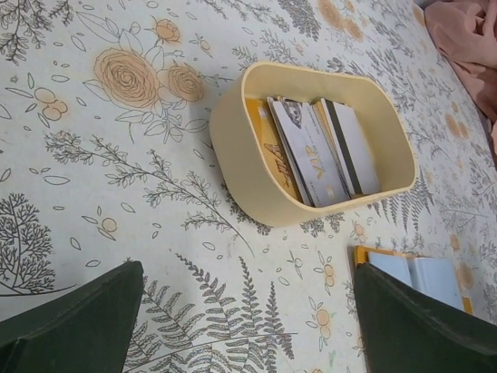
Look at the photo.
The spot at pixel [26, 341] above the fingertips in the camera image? No
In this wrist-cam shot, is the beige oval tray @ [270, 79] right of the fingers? Yes
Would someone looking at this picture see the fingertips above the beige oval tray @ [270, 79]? No
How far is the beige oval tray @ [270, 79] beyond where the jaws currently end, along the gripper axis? 16.2 cm
